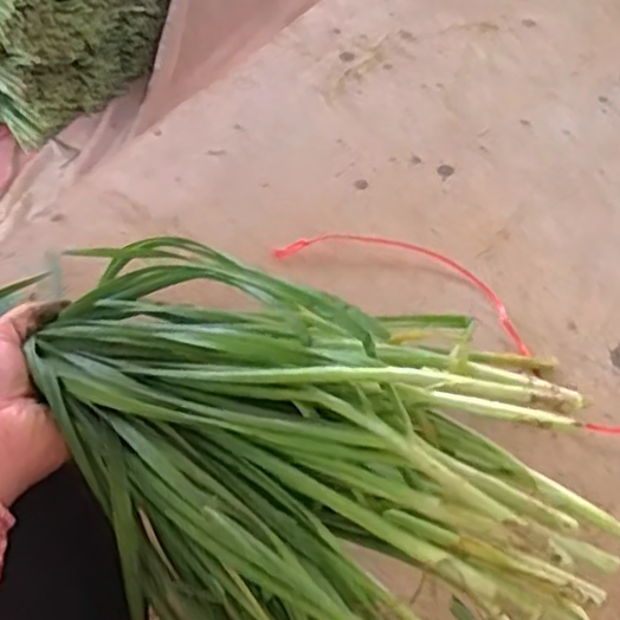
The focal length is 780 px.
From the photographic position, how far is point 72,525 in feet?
2.092

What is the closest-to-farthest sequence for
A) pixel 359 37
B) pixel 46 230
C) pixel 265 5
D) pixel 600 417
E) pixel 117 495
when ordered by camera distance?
pixel 117 495 → pixel 600 417 → pixel 46 230 → pixel 359 37 → pixel 265 5

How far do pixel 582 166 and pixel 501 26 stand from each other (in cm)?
21.2

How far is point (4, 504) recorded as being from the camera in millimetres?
355

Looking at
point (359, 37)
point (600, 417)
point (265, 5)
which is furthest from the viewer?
point (265, 5)

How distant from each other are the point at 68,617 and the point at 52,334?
327 mm

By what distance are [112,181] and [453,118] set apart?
0.286 metres

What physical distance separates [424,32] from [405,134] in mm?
157

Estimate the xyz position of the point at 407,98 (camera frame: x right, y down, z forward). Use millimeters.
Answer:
(86, -186, 677)

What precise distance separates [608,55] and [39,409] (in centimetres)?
58.6

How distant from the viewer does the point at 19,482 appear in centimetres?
36.2

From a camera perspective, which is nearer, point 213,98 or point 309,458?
point 309,458

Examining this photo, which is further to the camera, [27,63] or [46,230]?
[27,63]

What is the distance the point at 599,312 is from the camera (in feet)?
1.686

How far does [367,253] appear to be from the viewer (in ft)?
1.794

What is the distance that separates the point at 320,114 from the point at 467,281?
22.2 centimetres

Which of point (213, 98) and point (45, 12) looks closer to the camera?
point (213, 98)

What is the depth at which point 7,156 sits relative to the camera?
127.4cm

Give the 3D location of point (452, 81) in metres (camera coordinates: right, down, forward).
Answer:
(0.128, -0.206, 0.689)

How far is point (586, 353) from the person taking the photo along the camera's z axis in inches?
19.43

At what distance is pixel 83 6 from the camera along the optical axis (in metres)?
1.178

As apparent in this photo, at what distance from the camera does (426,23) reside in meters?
0.747

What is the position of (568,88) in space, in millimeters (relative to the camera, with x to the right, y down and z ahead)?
(229, -196, 675)
